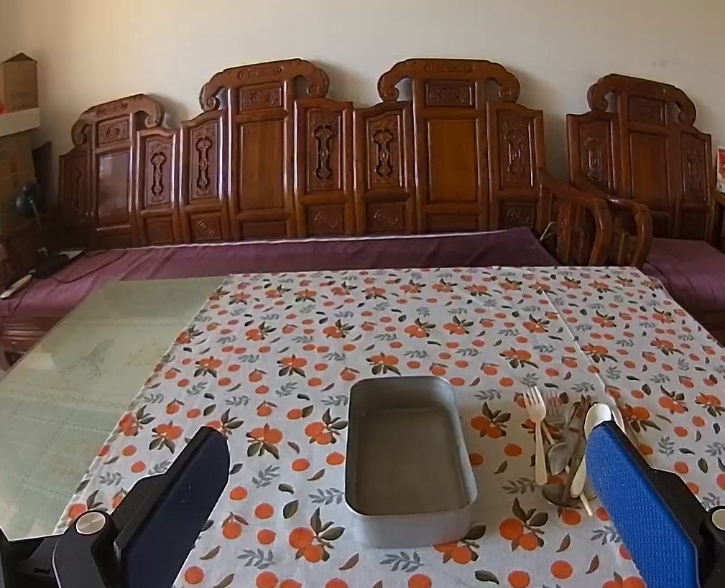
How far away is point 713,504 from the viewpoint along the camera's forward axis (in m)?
0.33

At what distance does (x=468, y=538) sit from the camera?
0.37m

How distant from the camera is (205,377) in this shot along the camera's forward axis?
0.65m

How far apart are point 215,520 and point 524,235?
135.7cm

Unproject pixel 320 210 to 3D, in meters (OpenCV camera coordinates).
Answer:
(-0.157, -0.308, 1.615)

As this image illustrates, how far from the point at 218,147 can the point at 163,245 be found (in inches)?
17.93

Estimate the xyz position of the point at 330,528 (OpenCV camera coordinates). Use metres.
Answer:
(-0.036, 0.232, 0.396)

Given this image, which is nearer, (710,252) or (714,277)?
(714,277)

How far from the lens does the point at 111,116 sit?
1.60m

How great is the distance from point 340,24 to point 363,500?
63.30 inches

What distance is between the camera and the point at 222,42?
1503 mm

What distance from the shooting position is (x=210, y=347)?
2.393 ft

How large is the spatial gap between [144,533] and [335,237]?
1573mm

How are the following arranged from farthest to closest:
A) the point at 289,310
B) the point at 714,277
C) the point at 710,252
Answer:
the point at 710,252, the point at 714,277, the point at 289,310

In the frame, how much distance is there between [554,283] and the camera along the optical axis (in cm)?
88.1

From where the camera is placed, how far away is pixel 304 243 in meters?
1.54

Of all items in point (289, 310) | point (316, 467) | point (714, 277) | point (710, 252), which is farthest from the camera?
point (710, 252)

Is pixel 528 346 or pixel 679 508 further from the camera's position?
pixel 528 346

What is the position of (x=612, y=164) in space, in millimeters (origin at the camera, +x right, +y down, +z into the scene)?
(953, -511, 1459)

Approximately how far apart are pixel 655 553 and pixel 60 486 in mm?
611

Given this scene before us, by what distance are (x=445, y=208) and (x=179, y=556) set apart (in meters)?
1.57

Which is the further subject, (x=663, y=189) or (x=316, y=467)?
(x=663, y=189)

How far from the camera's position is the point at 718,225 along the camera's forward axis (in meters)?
1.37
